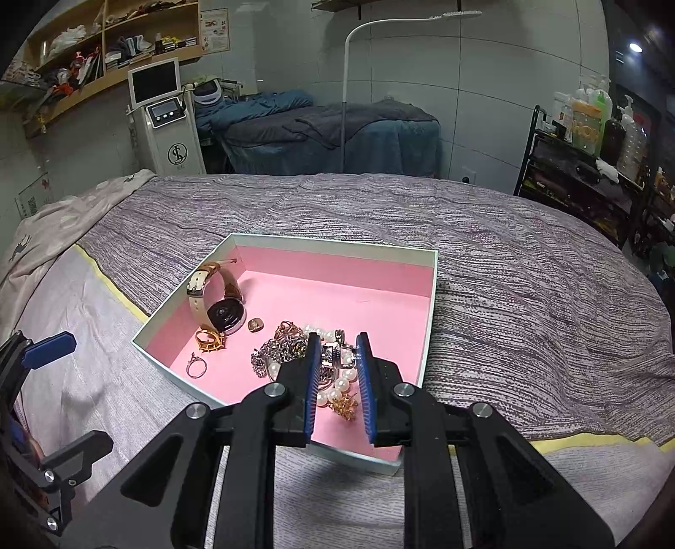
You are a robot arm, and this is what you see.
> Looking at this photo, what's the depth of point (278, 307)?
About 23.2 centimetres.
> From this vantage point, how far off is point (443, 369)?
About 15.7 centimetres.
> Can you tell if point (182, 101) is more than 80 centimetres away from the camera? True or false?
True.
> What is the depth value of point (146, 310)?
About 24.8 centimetres.
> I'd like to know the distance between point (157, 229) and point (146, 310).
About 19.7 centimetres.
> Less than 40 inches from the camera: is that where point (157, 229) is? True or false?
True.
